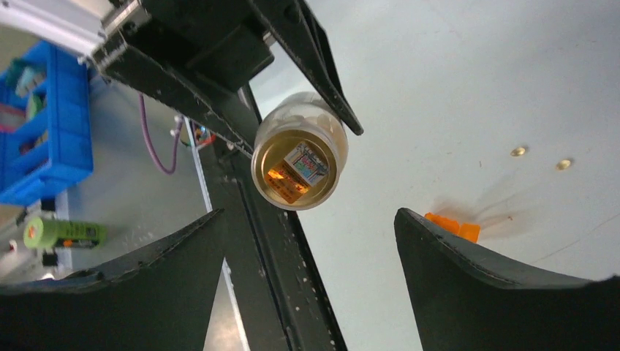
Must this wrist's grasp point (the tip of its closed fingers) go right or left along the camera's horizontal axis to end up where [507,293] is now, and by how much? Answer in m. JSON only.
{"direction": "right", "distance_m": 0.040}

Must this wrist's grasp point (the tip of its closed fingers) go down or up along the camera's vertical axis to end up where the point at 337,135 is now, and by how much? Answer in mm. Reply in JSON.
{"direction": "up", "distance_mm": 38}

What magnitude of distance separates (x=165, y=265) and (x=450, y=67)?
436 mm

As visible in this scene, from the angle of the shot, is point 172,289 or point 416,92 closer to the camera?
point 172,289

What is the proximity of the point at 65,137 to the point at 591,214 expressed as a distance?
0.852 metres

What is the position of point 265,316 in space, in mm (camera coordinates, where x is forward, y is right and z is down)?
(429, -64, 191)

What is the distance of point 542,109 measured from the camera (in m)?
0.365

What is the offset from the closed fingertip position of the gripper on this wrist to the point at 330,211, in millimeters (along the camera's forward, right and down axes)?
(286, 26, 31)

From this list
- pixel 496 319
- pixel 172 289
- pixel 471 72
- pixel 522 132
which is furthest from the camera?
pixel 471 72

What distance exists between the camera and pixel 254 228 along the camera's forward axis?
1.547 ft

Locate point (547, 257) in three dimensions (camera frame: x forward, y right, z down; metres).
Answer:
(0.330, 0.250, 0.085)

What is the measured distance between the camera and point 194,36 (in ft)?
0.540

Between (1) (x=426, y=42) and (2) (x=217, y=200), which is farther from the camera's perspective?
(2) (x=217, y=200)

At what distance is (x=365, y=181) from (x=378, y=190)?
0.022 m

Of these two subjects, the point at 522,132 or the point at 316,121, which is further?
the point at 522,132

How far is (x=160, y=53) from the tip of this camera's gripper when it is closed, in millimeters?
112

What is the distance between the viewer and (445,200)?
1.254ft

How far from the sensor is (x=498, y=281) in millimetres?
67

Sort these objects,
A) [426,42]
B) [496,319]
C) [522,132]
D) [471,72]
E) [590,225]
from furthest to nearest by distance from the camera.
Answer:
[426,42] → [471,72] → [522,132] → [590,225] → [496,319]

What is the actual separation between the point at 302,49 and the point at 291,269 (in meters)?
0.335

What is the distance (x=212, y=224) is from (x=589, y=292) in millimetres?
113

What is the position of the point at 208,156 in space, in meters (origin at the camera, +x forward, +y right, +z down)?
(0.538, -0.178, -0.036)

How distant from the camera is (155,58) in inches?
5.85

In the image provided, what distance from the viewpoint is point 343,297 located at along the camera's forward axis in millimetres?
401

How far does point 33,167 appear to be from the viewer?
687 mm

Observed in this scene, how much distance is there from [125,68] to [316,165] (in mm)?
99

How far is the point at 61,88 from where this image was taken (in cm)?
66.4
